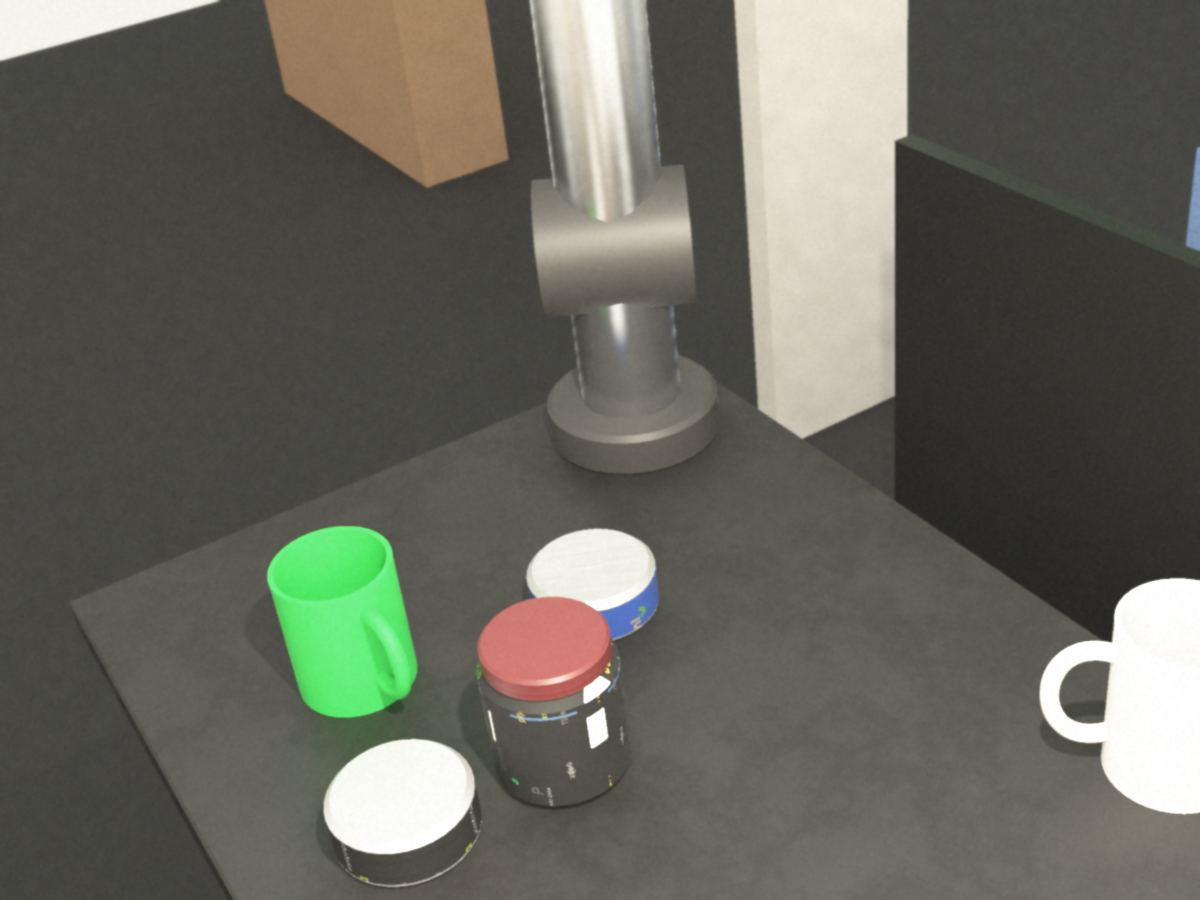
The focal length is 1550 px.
Question: Depth-wise, the can at <599, 576> or the jar at <553, 701>: which comes first?
Answer: the jar

Question: Depth-wise, the point at <232, 786> or the point at <217, 523>: which comes first?
Answer: the point at <232, 786>

Question: Depth-wise, the mug at <345, 629> or the point at <1070, 151>: which comes first?
Answer: the mug at <345, 629>

Question: Depth-wise, the point at <369, 820> or the point at <638, 450>: which comes first?
Answer: the point at <369, 820>

